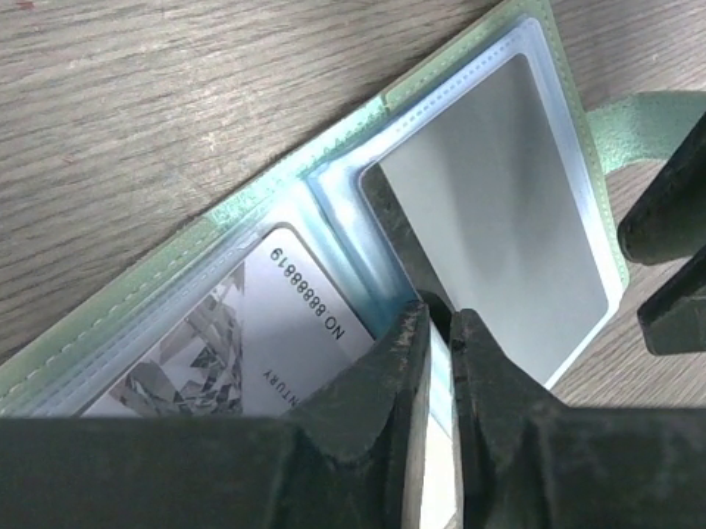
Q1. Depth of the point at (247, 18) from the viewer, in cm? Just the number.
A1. 12.0

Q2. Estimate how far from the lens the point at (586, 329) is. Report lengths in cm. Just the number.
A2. 18.2

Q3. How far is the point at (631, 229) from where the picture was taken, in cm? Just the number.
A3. 14.6

